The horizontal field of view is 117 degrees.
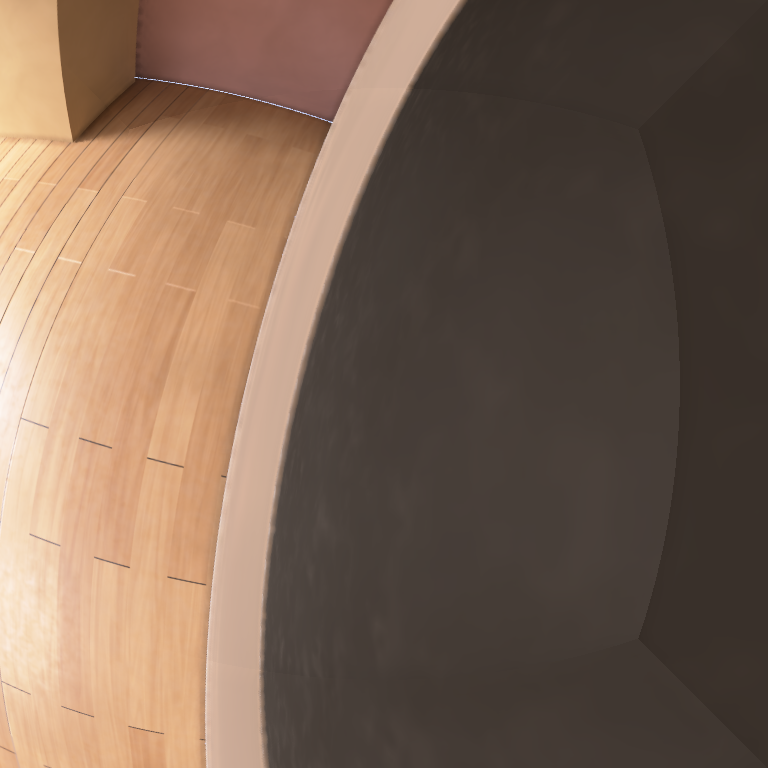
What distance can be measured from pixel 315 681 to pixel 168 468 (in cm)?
96.3

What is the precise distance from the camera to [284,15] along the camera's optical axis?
3.878 feet

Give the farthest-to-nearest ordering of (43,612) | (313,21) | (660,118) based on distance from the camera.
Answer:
(313,21), (43,612), (660,118)

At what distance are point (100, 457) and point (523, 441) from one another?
1286mm

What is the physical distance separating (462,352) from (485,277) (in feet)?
0.17

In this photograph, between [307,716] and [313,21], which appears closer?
[307,716]

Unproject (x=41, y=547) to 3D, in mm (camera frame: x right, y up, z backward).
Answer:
(-1112, -531, -778)

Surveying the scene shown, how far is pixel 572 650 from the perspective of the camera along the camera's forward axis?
10.3 cm

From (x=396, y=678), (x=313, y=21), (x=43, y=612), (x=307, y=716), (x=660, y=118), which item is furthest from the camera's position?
(x=313, y=21)

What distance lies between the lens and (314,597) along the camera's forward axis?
0.39 metres

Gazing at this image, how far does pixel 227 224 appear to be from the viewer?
1392mm

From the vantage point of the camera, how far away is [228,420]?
1.19 metres

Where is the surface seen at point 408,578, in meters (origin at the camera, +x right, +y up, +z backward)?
(0.016, -0.127, -0.224)

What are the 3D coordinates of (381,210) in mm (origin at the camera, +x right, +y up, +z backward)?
(-4, 270, -543)

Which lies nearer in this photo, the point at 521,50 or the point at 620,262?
the point at 620,262

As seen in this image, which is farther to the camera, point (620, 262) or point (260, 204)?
point (260, 204)

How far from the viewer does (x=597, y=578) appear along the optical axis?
0.11 meters

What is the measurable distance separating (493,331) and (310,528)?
0.39 m

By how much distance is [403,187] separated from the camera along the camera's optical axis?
46.2 cm

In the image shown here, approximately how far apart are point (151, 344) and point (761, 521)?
142.7 centimetres

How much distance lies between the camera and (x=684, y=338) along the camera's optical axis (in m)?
0.10

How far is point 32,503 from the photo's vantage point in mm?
805

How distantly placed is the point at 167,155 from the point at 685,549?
2043 mm
